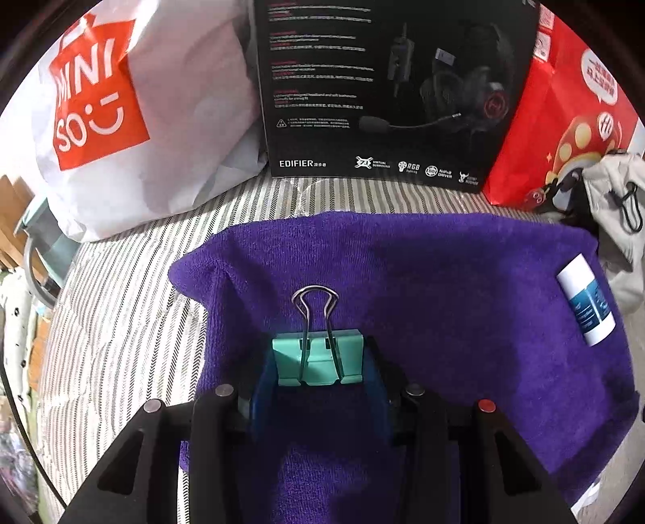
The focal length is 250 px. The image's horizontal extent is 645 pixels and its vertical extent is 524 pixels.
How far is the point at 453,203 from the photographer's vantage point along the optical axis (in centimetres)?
19.9

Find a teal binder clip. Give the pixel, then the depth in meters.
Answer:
[319, 359], 0.111 meters

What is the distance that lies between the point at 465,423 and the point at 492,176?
0.230m

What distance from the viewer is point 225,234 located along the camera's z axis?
12.4 centimetres

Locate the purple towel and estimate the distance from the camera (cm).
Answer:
[444,282], 14.5 cm

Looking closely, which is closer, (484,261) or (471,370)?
(471,370)

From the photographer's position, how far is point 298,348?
0.361 ft

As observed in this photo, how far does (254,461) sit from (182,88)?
201mm

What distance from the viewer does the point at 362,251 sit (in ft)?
0.449

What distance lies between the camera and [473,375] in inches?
4.55

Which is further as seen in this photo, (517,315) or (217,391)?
(517,315)

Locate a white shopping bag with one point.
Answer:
(121, 121)

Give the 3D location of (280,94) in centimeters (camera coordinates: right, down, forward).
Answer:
(-2.8, -13.4, 14.1)

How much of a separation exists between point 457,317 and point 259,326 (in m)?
0.116

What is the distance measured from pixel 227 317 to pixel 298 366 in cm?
4.0

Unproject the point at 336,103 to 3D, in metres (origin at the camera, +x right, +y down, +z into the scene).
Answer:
(0.012, -0.129, 0.148)

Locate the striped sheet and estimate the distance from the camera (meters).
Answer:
(121, 323), 0.138 meters

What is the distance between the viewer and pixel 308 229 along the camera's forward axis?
0.130m

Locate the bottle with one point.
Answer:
[587, 300]

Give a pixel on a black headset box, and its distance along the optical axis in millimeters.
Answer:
(383, 89), 134 millimeters

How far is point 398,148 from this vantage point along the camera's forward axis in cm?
17.7

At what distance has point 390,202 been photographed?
0.641 feet

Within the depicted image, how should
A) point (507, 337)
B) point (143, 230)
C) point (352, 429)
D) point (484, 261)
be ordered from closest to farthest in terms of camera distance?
1. point (352, 429)
2. point (507, 337)
3. point (484, 261)
4. point (143, 230)
